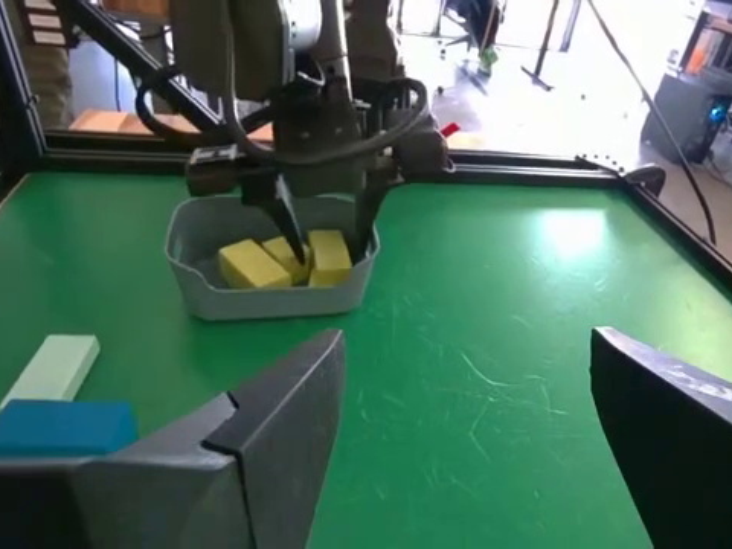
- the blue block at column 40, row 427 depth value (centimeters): 25.7
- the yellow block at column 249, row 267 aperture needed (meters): 0.045
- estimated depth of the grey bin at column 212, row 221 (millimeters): 412
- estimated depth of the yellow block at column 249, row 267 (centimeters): 38.6
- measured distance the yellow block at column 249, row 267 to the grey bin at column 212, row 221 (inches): 2.4
